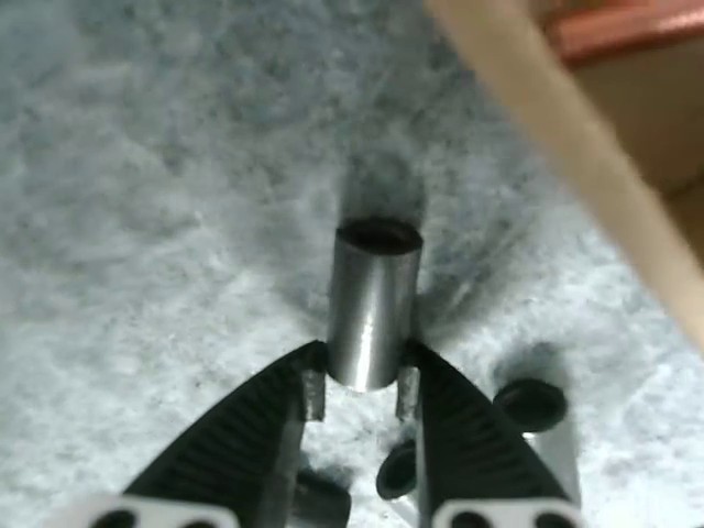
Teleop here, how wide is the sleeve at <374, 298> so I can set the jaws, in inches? 0.7 in
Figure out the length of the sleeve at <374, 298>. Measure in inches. 1.5 in
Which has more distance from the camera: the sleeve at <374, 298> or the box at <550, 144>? the sleeve
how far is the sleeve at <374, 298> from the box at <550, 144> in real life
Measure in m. 0.054 m
